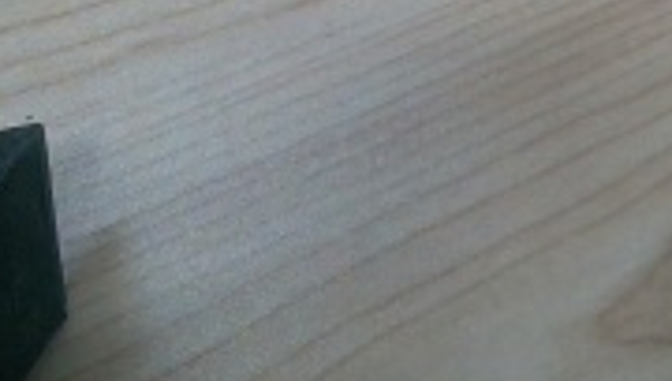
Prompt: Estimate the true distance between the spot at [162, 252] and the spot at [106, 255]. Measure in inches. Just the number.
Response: 0.3

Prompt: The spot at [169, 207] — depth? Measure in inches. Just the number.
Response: 4.1

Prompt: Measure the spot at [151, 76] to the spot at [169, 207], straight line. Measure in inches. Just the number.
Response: 0.8

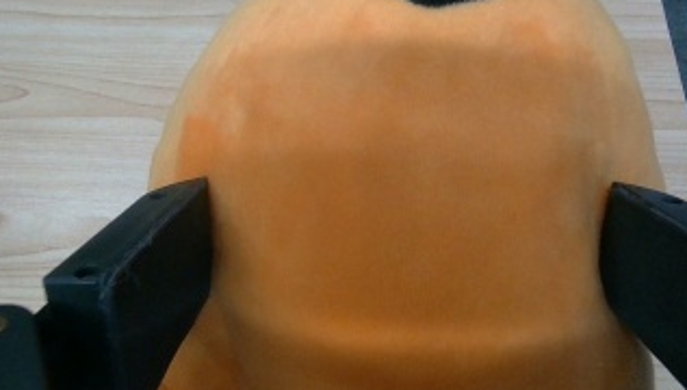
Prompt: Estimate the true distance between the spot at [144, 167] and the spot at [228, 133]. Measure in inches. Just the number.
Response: 5.0

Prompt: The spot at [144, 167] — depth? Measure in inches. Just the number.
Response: 7.9

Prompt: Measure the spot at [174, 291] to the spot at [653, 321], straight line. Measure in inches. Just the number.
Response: 3.0

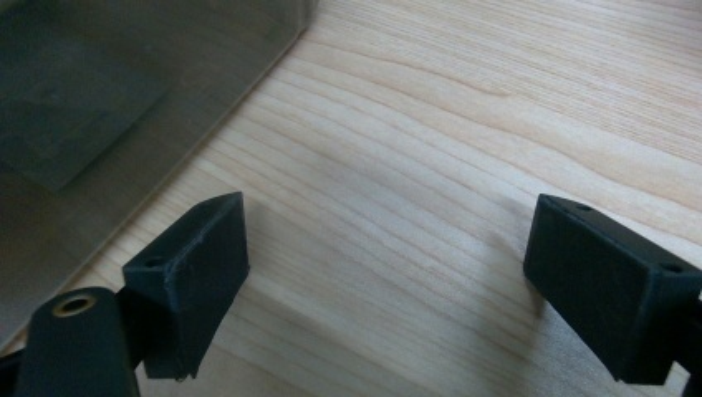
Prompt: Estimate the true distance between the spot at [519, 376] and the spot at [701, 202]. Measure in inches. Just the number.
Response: 3.2

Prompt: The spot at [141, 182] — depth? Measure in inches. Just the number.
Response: 4.1

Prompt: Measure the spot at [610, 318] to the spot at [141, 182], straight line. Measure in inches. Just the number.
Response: 4.7

